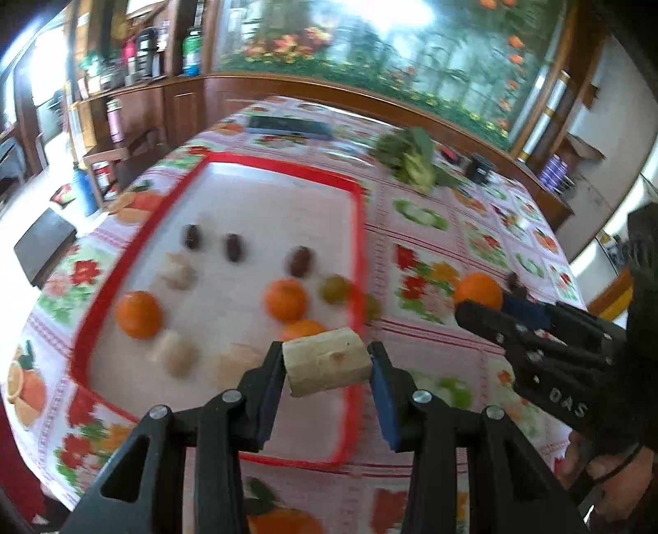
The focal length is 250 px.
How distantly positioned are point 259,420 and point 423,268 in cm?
24.5

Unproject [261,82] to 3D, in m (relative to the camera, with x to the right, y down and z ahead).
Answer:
(-0.321, -1.000, 0.935)

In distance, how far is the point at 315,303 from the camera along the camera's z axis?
209 mm

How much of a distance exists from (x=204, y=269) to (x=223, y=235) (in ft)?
0.15

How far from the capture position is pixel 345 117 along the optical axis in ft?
1.70

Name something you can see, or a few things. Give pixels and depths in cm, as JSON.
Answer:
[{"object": "pale beige chunk", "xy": [327, 368], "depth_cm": 9.9}, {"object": "green fruit", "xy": [335, 288], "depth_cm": 20.3}, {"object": "red-rimmed white tray", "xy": [284, 164], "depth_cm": 28.3}]

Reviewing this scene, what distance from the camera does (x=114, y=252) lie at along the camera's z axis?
0.19 m

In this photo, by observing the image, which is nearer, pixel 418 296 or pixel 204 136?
pixel 418 296

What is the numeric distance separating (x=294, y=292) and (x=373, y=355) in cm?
9.3

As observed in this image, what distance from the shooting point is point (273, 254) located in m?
0.23

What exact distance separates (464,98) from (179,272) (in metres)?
1.52

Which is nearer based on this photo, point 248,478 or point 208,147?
point 248,478

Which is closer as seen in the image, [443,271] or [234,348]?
[234,348]

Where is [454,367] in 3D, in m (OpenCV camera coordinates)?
(0.119, 0.078, 0.203)

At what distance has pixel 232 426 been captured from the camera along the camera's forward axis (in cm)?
6.7

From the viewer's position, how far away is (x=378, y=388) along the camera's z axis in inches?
3.57

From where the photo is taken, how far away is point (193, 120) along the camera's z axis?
1057 mm

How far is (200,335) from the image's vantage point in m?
0.17
